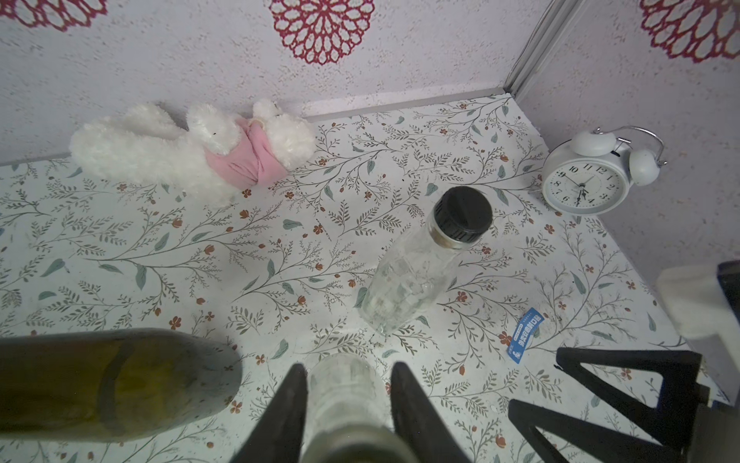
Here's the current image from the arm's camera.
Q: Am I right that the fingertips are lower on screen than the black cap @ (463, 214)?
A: yes
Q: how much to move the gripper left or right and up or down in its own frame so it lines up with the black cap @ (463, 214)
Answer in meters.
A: right 0.061, then up 0.031
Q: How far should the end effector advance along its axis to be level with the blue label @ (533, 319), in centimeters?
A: 21.3
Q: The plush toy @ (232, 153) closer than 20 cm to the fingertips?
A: no
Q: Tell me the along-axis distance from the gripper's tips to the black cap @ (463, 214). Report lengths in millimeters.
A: 67
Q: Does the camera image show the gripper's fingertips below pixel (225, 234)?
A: yes
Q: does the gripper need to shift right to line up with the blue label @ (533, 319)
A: yes
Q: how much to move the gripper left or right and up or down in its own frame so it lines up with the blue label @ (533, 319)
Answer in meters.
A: right 0.260, then down 0.188
